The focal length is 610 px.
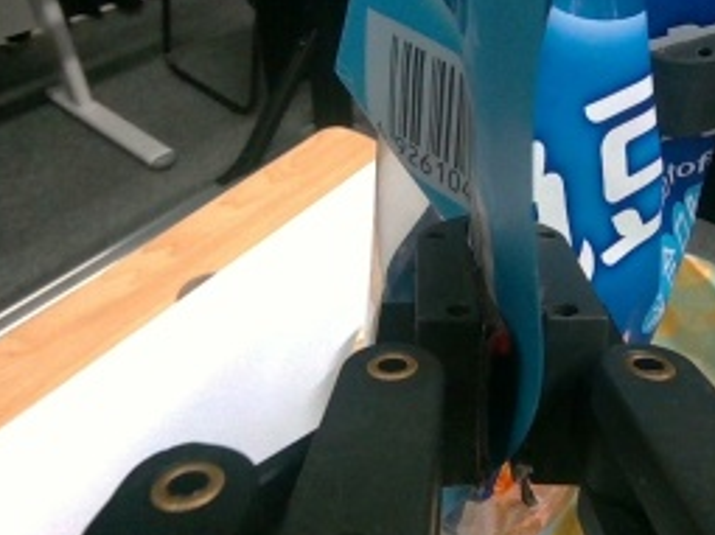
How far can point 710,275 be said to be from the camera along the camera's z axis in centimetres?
35.0

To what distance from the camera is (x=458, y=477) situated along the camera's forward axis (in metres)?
0.083

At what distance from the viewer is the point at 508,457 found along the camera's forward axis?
0.084 meters

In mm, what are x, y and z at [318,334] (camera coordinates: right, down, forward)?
(-26, 47, 433)

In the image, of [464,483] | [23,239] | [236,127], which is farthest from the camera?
[236,127]

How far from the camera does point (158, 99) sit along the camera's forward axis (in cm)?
183.1

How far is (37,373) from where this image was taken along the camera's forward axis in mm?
439

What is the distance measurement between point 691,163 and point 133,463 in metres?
0.340

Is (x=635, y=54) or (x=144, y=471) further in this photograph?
(x=635, y=54)

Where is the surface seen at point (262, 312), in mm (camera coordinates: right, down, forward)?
(-67, 32, 449)

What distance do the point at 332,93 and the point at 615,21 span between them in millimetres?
1571

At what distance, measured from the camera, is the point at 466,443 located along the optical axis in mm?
81

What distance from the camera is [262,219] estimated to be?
21.57 inches

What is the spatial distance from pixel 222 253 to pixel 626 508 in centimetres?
47.1

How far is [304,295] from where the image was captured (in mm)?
460

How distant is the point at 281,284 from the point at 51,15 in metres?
1.465

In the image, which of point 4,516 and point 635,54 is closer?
point 635,54

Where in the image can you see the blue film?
[520, 315]
